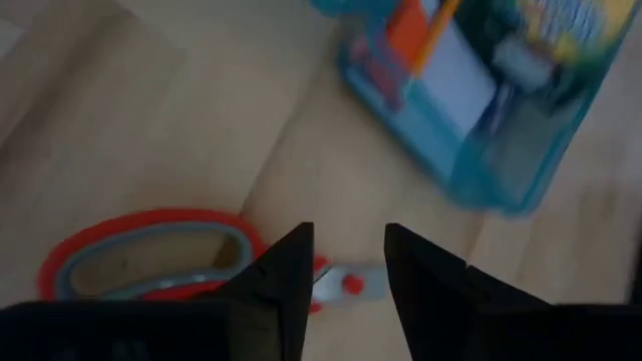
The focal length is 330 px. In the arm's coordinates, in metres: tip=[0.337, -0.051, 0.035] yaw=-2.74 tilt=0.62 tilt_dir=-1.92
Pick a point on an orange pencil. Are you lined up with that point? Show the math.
Orange pencil: pixel (446, 16)
Where the gripper would land, going straight down: (304, 234)
Offset right in the picture ≈ 0.070 m
Offset up in the picture ≈ 0.111 m
Picture right, in the arm's axes = (cos(yaw), sin(yaw)) = (cos(-2.74), sin(-2.74)) = (-0.920, -0.391)
Picture up, in the arm's axes = (-sin(yaw), cos(yaw)) = (0.391, -0.920)
Move = offset right * picture right + offset up * picture up = 0.070 * (-0.920, -0.391) + 0.111 * (0.391, -0.920) = (-0.021, -0.129) m
New position = tip + move = (0.337, -0.051) + (-0.021, -0.129) = (0.316, -0.180) m
Length of the move = sqrt((-0.021)^2 + (-0.129)^2) = 0.131 m
Lined up (within 0.02 m)? 0.131 >= 0.02, so no
